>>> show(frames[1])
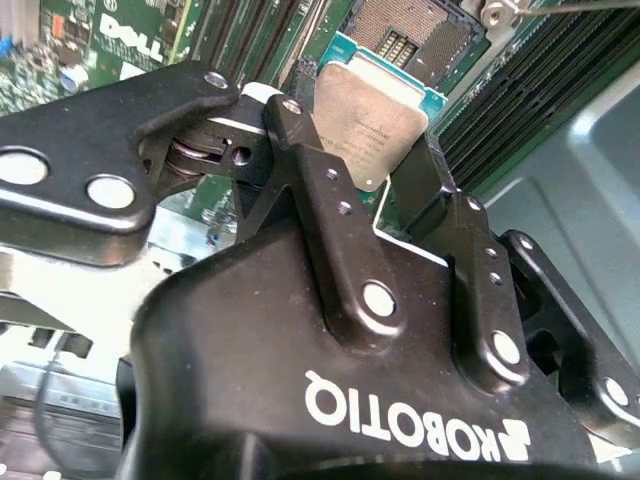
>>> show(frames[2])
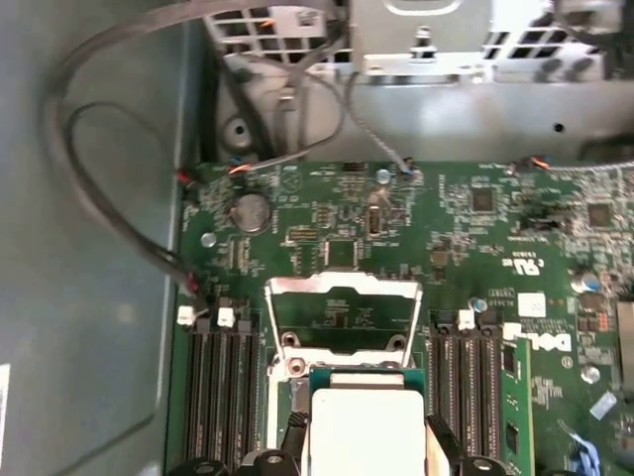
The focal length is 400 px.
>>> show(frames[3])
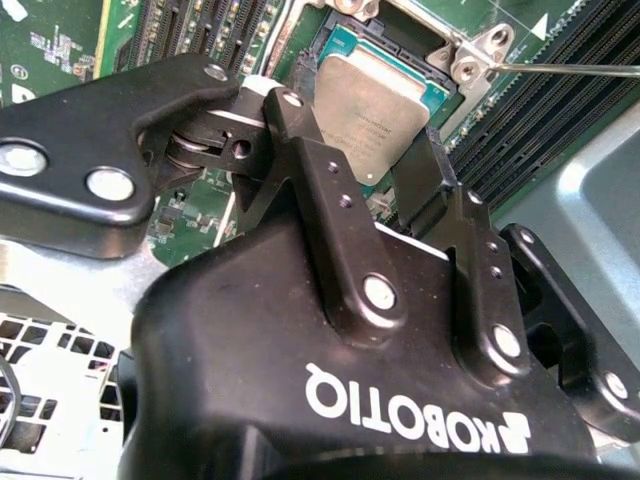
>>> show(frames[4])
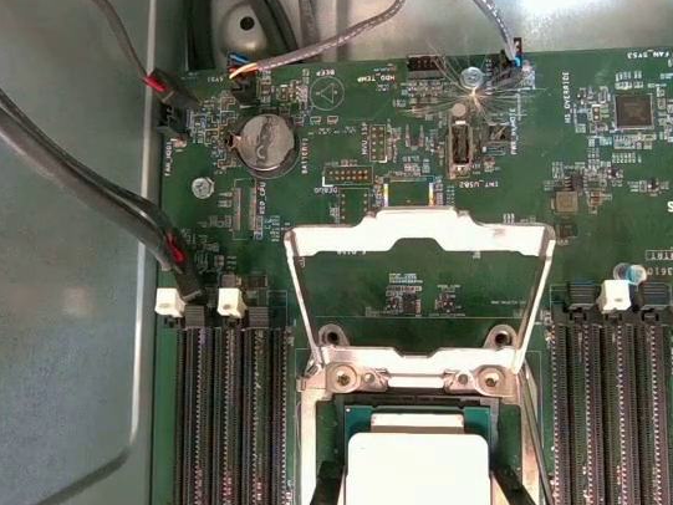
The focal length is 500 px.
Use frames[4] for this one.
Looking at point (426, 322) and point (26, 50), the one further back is point (426, 322).
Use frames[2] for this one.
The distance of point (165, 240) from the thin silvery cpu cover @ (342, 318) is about 10.0 cm.
